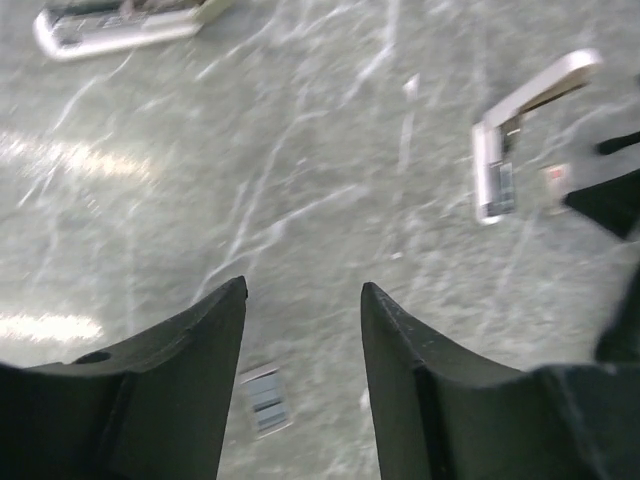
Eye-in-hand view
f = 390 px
Input: Estimate how far from the lens point column 214, row 92 is. Answer in centimeters.
Output: Roughly 30.0 centimetres.
Input: Next, the distance between point column 214, row 92 and point column 71, row 176. Answer in centimeters.
Output: 11.9 centimetres
Input: Find the depth of point column 440, row 451. Answer in centimeters.
Output: Roughly 6.2 centimetres from the viewpoint.
Input: Which has the larger distance to the camera, point column 71, row 176 or point column 599, row 34?
Output: I think point column 599, row 34.
Input: What's the straight distance from point column 536, row 178 over to point column 440, row 451? Answer in centimeters.
Output: Roughly 46.1 centimetres in a straight line.
